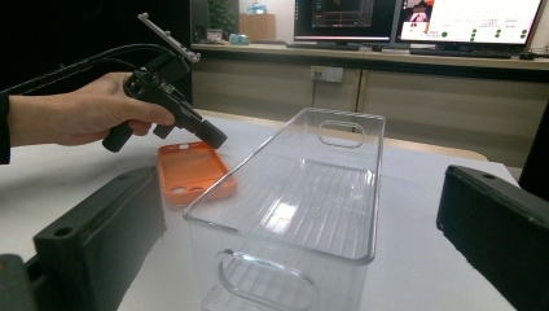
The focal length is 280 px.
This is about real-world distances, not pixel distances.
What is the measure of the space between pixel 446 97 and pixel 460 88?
6.8 cm

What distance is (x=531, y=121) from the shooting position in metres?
1.269

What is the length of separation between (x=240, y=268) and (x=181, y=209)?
0.153 metres

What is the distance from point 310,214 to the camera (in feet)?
0.910

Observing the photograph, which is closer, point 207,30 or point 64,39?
point 64,39

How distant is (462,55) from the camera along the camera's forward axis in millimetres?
1362

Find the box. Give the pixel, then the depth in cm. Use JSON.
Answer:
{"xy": [304, 195], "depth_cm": 31.0}

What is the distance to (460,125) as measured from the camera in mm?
1376

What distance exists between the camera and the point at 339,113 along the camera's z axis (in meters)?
0.350

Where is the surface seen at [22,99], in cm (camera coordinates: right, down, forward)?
(-24.7, -5.6, 27.5)

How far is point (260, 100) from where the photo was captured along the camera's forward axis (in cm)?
168.3

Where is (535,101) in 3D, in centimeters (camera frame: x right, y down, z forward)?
(115.8, -23.9, 123.3)

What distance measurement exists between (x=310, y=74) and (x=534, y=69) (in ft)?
2.979

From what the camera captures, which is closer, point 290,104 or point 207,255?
point 207,255

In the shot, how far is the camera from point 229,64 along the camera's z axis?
1668 mm

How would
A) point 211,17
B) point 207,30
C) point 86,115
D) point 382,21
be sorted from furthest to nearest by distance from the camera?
1. point 211,17
2. point 207,30
3. point 382,21
4. point 86,115

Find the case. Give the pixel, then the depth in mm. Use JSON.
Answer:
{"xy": [194, 171], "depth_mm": 353}

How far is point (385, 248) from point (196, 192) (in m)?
0.190

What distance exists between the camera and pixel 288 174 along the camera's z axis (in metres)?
0.330
